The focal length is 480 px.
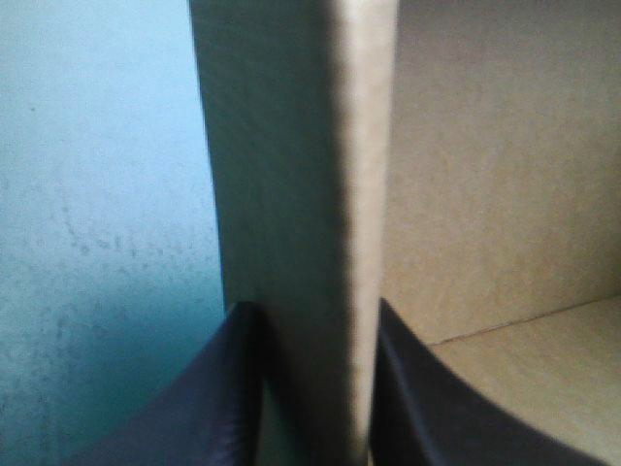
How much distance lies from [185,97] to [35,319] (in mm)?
177

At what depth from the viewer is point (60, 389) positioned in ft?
0.847

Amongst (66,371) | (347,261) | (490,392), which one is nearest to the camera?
(347,261)

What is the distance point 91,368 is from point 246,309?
0.203 meters

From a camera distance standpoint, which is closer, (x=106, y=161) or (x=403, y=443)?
(x=403, y=443)

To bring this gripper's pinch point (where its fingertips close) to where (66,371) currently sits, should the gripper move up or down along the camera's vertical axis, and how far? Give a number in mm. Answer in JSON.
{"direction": "down", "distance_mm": 56}

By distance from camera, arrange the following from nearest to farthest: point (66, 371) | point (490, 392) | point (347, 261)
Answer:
point (347, 261) → point (490, 392) → point (66, 371)

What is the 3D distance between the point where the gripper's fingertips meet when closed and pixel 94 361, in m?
0.200

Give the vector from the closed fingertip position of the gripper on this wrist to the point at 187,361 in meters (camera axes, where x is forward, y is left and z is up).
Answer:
(0.176, 0.074, -0.062)

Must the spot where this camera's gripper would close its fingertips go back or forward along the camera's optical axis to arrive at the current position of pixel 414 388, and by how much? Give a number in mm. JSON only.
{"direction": "back", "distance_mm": 43}

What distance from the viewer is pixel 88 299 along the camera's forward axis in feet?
0.913

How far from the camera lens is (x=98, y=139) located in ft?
1.013

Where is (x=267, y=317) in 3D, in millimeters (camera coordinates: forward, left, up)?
(106, 9, -24)

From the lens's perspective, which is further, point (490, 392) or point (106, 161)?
point (106, 161)

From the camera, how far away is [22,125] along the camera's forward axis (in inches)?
11.34

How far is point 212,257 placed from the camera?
1.065 feet

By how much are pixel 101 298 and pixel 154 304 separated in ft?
0.100

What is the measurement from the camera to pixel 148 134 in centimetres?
32.8

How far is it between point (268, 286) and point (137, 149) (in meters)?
0.248

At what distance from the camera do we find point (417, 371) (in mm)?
83

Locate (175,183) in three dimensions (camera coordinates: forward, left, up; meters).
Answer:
(0.327, 0.089, 0.018)

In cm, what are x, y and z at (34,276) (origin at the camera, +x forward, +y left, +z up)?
(26.8, 15.0, -3.7)

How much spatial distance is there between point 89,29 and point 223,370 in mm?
317

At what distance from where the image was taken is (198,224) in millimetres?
326

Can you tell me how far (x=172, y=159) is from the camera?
33.1 centimetres

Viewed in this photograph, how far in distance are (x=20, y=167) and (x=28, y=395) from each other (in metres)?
0.126
